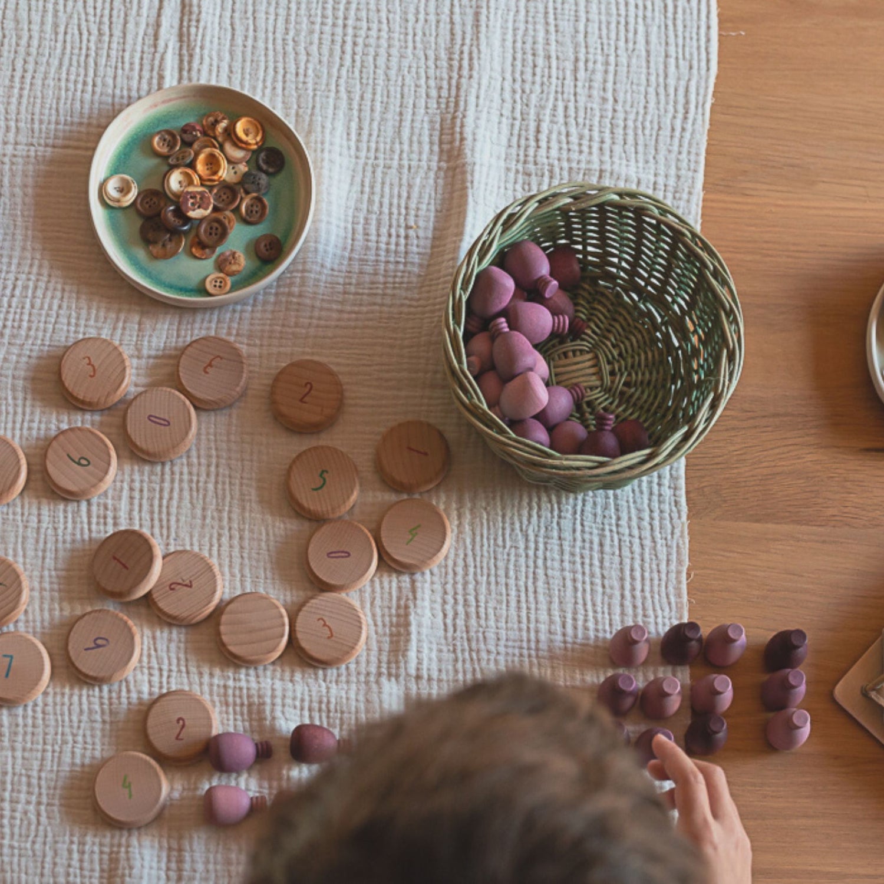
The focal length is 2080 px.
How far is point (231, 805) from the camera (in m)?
1.266
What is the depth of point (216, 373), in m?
1.348
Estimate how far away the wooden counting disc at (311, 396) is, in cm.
134.8
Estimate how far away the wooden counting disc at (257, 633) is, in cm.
130.2
